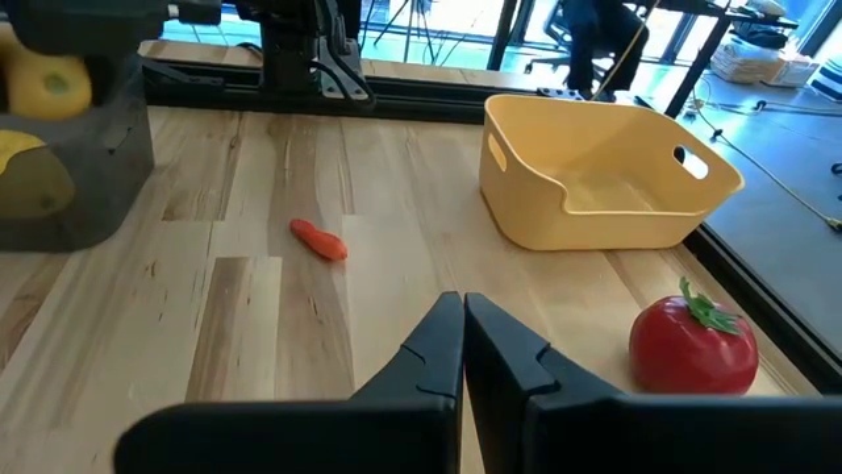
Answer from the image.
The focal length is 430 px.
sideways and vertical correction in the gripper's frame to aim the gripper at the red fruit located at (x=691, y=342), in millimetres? 135 millimetres right, 82 millimetres down
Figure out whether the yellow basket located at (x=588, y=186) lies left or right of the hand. right
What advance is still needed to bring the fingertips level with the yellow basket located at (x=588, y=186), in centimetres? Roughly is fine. 34 centimetres
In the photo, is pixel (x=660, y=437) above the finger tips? no
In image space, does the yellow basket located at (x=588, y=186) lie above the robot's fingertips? yes
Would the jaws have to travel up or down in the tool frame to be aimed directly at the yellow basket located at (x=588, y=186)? down
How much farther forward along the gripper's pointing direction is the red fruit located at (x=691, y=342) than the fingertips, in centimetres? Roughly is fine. 10 centimetres
